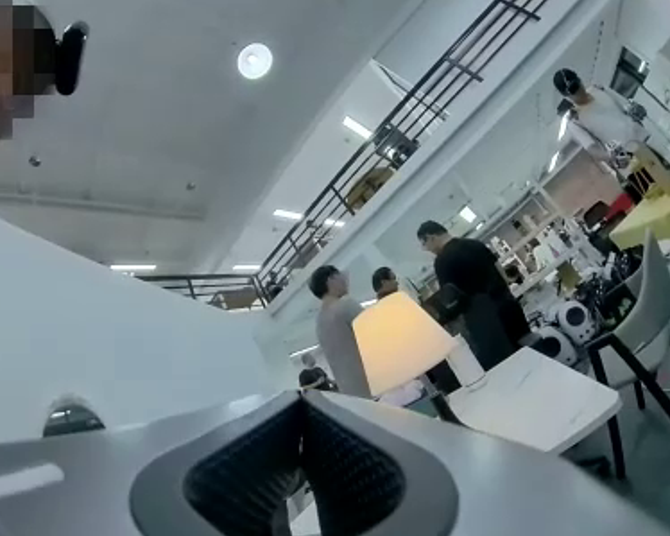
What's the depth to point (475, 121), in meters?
About 2.85 meters.
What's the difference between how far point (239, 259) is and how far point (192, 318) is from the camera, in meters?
5.15 meters more distance.
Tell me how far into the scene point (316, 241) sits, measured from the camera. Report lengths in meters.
The camera is 4.76 meters from point (316, 241).
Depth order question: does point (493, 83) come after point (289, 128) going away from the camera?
nope
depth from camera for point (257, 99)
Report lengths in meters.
Approximately 4.36 meters.
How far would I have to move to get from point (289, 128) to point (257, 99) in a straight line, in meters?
They're about 0.87 meters apart.
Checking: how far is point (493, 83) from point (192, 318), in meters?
I'd say 4.13 meters.
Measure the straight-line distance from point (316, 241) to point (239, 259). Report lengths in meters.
Around 3.60 meters.
